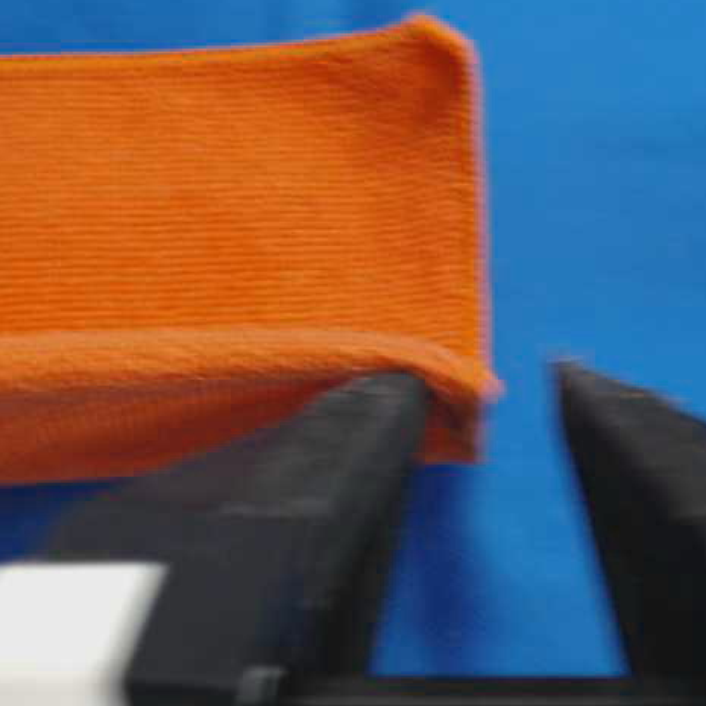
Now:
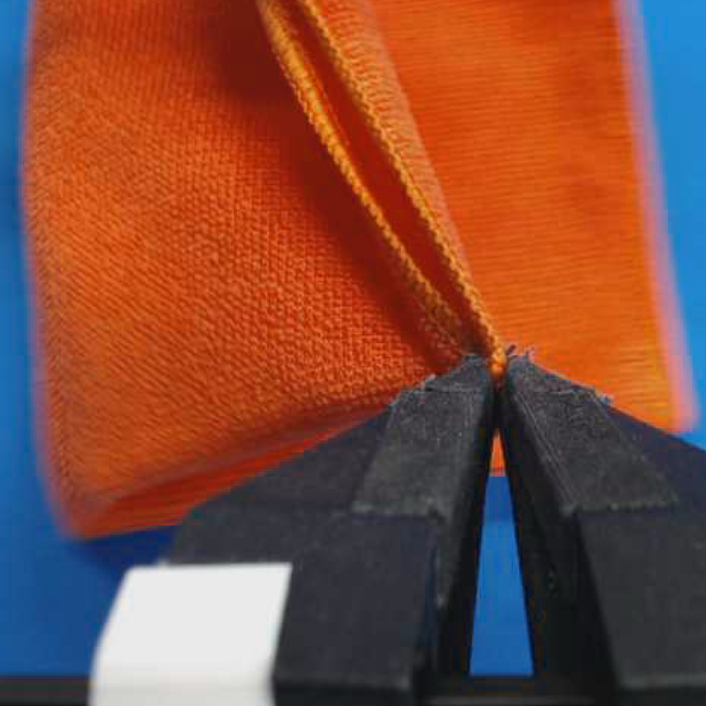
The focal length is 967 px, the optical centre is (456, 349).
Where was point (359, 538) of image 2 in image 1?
on the gripper
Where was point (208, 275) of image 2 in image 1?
out of view
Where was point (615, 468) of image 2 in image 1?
on the gripper
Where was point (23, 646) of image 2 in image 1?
out of view
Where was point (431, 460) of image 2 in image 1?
on the gripper
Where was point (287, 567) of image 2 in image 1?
on the gripper
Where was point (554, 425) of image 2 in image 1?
on the gripper
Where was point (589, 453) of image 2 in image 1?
on the gripper
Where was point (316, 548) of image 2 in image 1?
on the gripper
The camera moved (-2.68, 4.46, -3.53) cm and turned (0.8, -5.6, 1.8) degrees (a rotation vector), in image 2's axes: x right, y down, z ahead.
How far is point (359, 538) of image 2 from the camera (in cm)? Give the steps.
In image 1: it moves with the camera, so can't triangulate
Estimated depth ≈ 9.0 cm
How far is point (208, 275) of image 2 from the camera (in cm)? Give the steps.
In image 1: out of view, so can't triangulate
Estimated depth ≈ 19.2 cm
